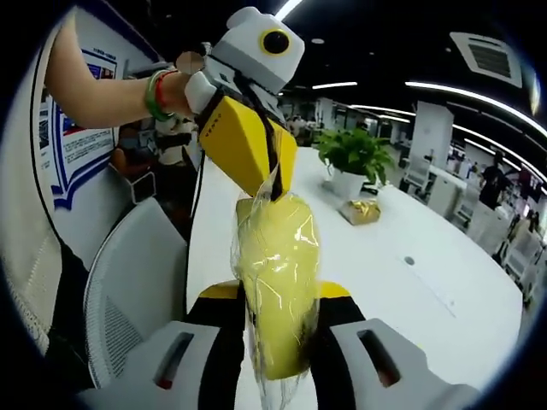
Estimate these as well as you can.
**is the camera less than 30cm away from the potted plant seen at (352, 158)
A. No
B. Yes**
A

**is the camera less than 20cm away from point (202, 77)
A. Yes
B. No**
A

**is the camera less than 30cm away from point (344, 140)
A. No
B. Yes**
A

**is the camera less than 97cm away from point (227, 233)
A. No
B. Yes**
B

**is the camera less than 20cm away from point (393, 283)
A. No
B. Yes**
A

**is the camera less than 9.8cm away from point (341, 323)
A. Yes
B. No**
A

